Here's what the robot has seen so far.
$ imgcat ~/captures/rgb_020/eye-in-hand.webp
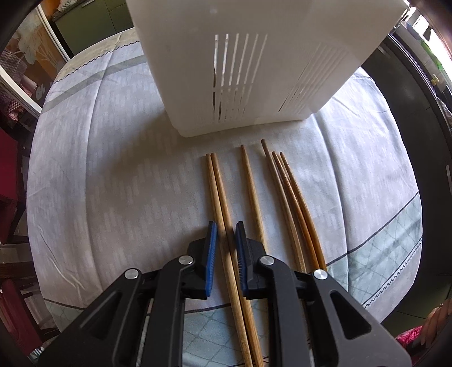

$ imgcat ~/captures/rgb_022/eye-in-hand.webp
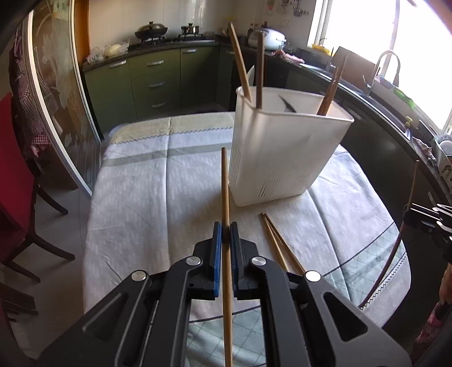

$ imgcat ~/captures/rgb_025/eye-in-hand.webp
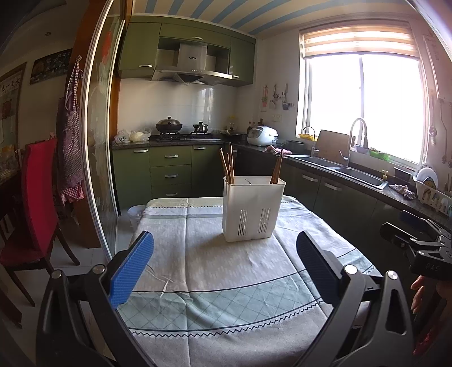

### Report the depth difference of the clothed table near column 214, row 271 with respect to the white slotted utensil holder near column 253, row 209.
-7.1cm

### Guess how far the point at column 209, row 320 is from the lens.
21.7cm

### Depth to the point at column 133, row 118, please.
188.3cm

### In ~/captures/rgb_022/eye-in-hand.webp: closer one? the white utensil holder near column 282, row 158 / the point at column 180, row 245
The white utensil holder near column 282, row 158

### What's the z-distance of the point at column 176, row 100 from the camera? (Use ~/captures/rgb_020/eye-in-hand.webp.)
9.0cm

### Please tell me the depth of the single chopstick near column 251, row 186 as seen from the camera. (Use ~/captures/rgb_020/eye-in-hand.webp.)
13.5cm

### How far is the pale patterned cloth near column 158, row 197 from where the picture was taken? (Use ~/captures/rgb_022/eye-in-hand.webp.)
25.6cm

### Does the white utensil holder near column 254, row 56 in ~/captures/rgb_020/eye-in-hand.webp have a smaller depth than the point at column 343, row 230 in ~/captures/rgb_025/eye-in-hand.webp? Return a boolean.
True

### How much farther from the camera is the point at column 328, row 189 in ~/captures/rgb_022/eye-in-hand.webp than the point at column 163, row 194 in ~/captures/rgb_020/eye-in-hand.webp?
16.4cm

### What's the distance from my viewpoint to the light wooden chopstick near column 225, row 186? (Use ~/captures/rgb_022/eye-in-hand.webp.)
14.8cm

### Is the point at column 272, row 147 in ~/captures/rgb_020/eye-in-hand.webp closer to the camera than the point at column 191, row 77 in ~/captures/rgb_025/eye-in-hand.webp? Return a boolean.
True

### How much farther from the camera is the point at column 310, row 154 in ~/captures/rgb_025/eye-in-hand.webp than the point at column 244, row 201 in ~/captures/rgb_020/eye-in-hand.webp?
134.1cm

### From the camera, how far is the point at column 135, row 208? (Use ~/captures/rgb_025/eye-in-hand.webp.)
157.1cm

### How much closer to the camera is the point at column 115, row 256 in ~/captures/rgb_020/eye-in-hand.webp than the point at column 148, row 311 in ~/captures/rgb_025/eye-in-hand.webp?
9.5cm

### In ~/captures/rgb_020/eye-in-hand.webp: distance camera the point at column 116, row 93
15.0cm

